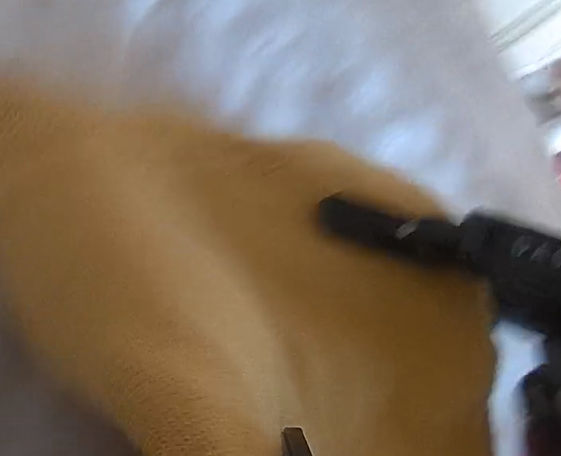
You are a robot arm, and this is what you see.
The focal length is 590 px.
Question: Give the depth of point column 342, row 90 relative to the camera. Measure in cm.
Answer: ~51 centimetres

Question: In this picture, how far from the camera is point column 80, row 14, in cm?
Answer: ~31 centimetres

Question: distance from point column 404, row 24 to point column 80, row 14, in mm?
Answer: ~589 millimetres

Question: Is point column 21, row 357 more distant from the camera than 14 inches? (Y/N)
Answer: N

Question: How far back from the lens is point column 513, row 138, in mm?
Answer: ~879 millimetres

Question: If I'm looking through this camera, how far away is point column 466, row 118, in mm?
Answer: ~754 millimetres

